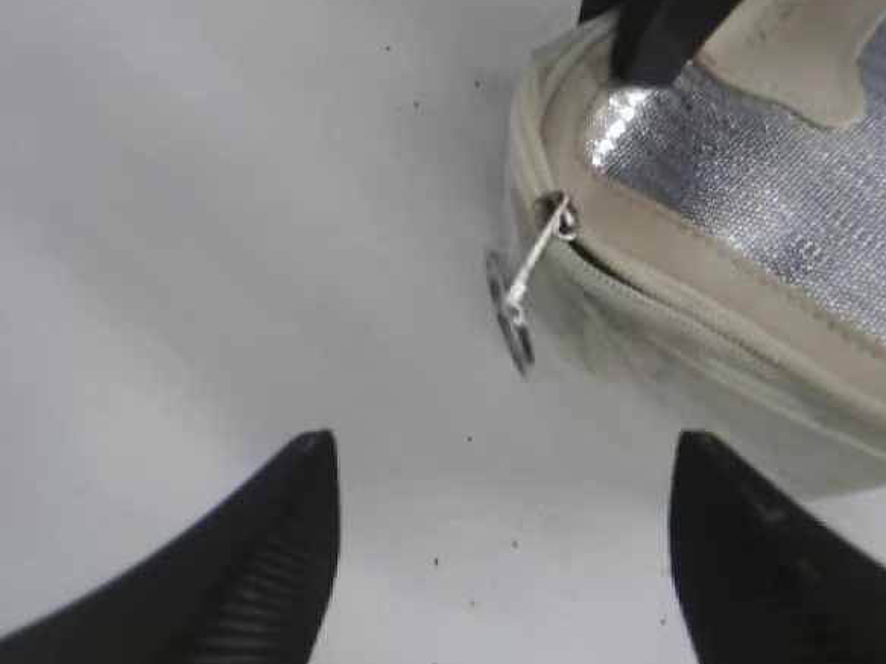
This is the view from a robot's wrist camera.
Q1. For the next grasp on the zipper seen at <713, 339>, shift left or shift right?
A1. right

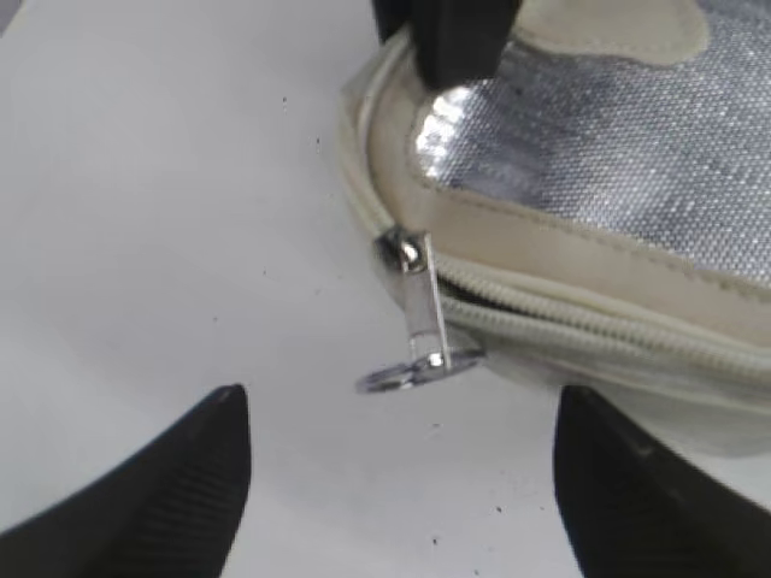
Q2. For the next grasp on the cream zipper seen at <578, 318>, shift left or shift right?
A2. right

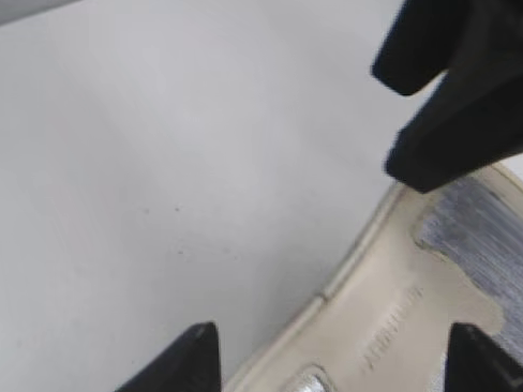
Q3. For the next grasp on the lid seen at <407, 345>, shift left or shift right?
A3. right

